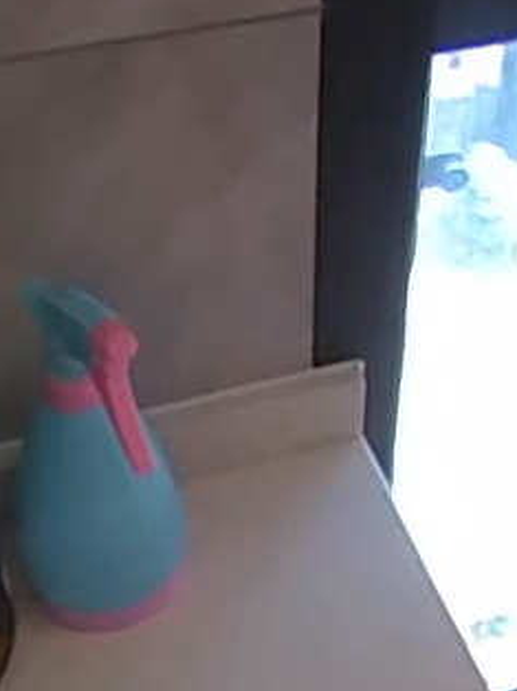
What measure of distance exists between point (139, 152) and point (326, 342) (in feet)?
0.565

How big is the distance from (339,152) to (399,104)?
0.121ft

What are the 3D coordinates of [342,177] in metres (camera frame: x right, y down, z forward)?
(0.041, -0.083, 0.609)

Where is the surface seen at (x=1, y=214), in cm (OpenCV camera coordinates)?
(-11.7, -5.9, 55.9)

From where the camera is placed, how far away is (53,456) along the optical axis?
64.0 centimetres

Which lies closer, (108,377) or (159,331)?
(108,377)

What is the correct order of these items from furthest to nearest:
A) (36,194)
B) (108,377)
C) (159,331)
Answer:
(159,331) → (36,194) → (108,377)

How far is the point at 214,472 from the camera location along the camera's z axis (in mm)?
683

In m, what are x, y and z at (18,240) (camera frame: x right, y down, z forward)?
(-0.111, -0.049, 0.572)

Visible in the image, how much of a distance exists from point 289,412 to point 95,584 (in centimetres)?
14.2

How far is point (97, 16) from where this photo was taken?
50.5 cm

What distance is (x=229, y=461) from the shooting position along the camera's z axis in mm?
685

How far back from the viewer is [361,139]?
59.7cm

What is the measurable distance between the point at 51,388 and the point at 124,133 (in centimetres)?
11.7

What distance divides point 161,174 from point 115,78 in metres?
0.058

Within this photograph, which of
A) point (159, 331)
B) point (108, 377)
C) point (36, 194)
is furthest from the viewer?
point (159, 331)

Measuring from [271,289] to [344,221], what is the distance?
0.168ft

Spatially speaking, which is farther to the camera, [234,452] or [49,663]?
[234,452]

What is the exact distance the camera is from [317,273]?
2.112ft

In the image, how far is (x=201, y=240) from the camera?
1.977ft

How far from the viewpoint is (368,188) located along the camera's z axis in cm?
62.2

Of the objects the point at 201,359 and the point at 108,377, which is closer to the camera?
the point at 108,377

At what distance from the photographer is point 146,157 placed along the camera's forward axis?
55.9 cm
